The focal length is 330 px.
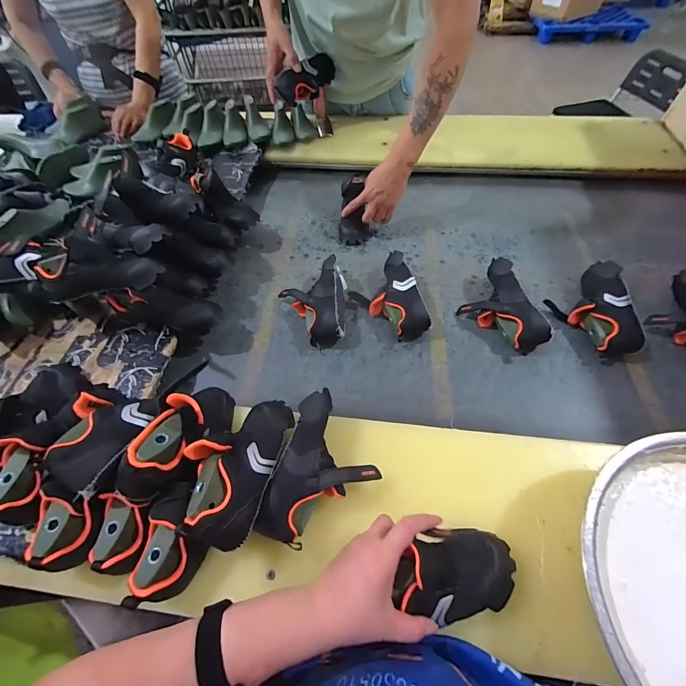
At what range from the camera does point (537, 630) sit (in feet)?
1.215

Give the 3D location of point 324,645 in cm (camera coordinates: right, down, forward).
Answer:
(-1.7, 26.7, 29.3)

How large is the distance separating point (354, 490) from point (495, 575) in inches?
7.30

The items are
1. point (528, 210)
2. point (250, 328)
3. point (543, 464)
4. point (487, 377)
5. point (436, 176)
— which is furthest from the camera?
point (436, 176)

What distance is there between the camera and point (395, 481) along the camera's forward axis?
0.468 m

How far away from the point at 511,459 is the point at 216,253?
66.5 centimetres

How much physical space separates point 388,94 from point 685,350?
1.003 metres

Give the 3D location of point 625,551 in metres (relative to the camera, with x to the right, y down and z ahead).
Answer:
(0.314, 0.232, 0.367)

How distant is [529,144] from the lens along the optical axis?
941 mm

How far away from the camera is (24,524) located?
0.441 meters

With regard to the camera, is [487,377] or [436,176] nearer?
[487,377]

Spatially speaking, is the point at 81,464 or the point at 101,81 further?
the point at 101,81

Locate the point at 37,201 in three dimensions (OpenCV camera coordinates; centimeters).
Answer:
(-70.4, -32.5, 76.2)

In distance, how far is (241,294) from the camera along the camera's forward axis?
743mm

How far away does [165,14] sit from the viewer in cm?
165.2

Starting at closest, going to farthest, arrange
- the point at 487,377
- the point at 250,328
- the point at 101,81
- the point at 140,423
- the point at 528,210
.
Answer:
1. the point at 140,423
2. the point at 487,377
3. the point at 250,328
4. the point at 528,210
5. the point at 101,81

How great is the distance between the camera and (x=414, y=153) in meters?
0.711

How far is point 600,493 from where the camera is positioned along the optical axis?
0.365 m

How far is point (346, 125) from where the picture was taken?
1.054 meters

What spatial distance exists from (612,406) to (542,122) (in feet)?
2.817

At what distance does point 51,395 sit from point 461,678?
2.114ft

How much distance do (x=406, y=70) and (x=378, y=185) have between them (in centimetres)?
50.4
